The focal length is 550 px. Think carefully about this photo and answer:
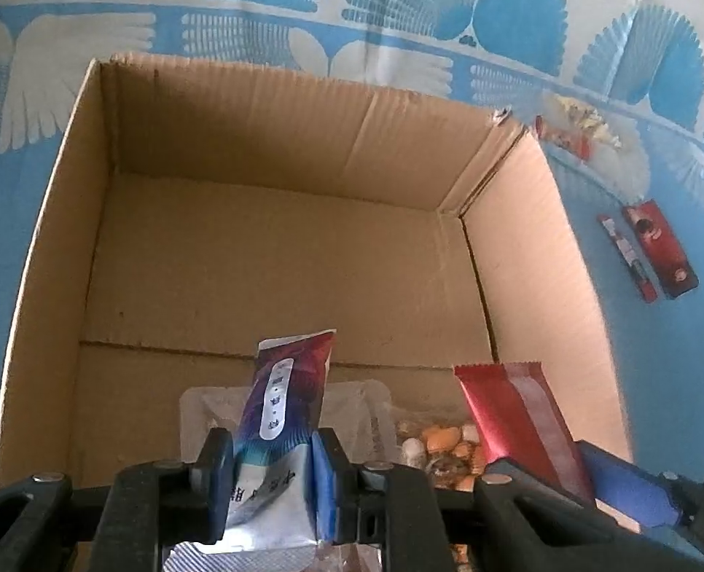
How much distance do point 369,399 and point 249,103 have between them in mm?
192

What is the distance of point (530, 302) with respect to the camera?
33.7cm

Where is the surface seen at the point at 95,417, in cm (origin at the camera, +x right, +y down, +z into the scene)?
(-13.9, 7.2, 26.6)

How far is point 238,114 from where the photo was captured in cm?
32.2

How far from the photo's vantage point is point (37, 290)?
0.666 feet

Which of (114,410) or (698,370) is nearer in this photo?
(114,410)

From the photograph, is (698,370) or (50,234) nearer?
(50,234)

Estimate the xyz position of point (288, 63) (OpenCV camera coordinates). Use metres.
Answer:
(-0.054, -0.210, 0.480)

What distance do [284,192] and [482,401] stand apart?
0.781 ft

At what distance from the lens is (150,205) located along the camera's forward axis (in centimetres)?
34.3

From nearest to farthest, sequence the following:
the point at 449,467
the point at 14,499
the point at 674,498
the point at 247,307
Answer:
the point at 14,499, the point at 674,498, the point at 449,467, the point at 247,307

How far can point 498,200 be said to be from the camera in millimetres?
379

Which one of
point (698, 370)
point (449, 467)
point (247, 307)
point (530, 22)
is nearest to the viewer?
point (449, 467)

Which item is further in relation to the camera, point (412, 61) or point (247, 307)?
point (412, 61)

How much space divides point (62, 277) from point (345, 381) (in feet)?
0.556

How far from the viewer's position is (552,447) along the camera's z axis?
7.65 inches

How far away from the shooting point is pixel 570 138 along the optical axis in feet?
1.863

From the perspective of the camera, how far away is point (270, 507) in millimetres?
126

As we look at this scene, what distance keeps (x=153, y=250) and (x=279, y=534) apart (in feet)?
0.815

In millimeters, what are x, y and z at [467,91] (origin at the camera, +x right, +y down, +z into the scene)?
(127, -206, 545)

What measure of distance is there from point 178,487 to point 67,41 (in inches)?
18.22

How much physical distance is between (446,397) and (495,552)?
26.7 centimetres

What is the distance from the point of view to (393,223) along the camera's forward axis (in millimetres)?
402
